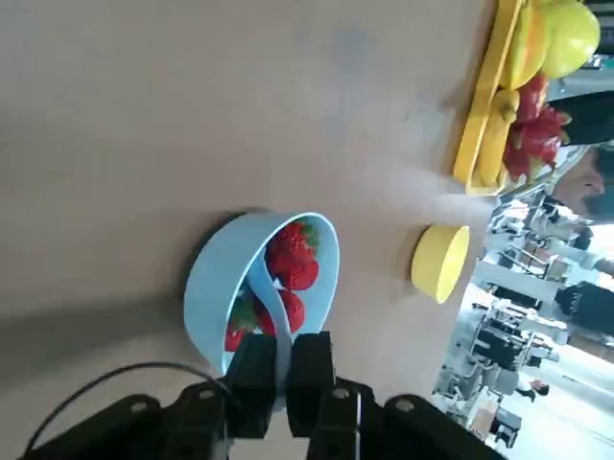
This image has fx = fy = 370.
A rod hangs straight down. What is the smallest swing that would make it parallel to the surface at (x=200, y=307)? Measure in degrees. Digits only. 6
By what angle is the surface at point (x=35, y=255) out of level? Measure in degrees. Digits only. 0
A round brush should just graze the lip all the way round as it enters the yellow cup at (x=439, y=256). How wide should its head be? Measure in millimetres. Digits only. 110
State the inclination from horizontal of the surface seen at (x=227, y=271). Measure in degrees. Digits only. 82
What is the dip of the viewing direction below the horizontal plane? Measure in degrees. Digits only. 35
